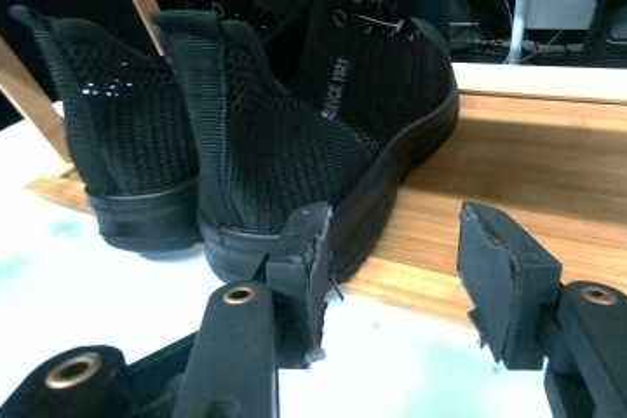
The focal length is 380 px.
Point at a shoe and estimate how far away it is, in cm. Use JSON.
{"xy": [128, 124], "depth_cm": 18.5}
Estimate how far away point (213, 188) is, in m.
0.152
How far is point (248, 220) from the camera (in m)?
0.156
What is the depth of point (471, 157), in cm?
25.4
